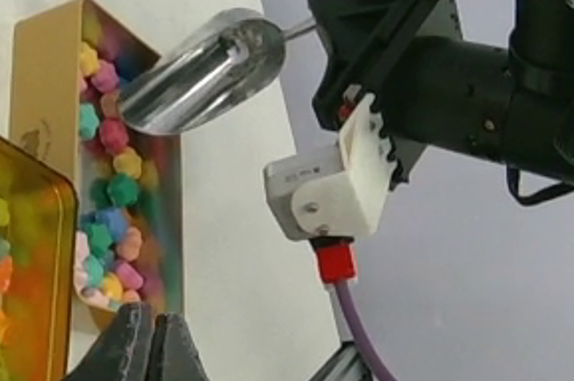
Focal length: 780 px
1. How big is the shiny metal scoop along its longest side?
0.107 metres
